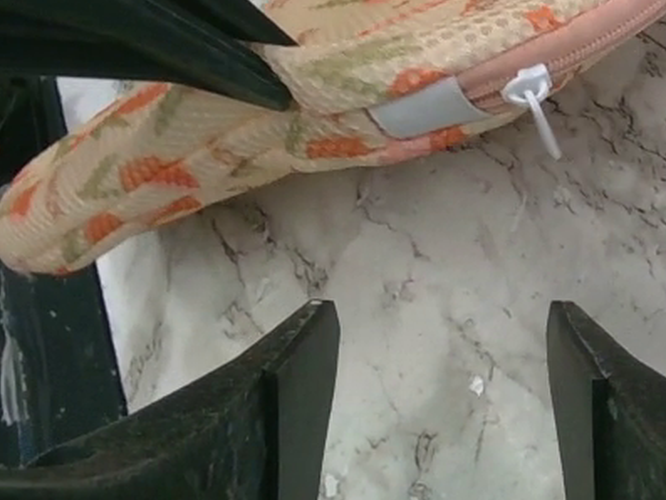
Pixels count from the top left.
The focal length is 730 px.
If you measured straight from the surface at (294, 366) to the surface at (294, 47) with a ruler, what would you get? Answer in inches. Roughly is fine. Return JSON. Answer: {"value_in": 3}
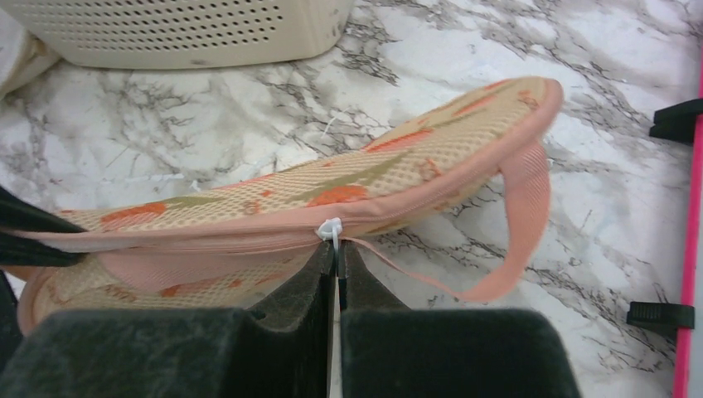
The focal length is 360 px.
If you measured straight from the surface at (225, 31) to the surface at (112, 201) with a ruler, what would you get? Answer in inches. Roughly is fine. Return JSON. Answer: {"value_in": 8}
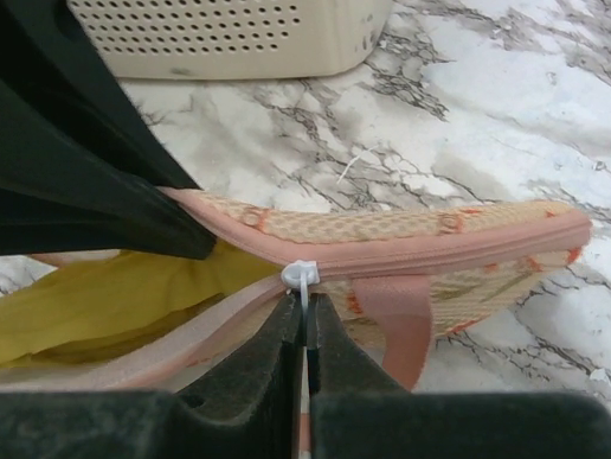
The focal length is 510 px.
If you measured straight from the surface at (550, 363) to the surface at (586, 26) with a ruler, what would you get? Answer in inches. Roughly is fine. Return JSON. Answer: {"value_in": 10}
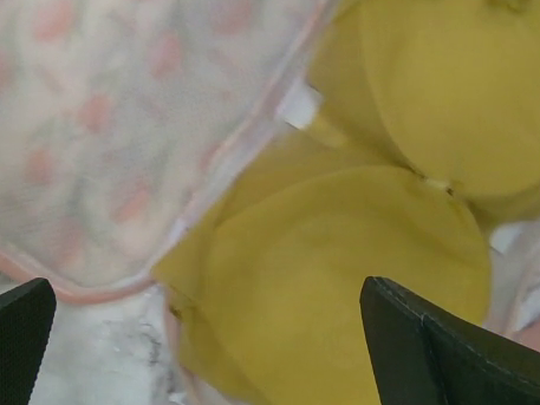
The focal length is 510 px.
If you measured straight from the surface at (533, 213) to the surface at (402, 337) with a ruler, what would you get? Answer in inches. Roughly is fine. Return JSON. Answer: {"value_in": 7}
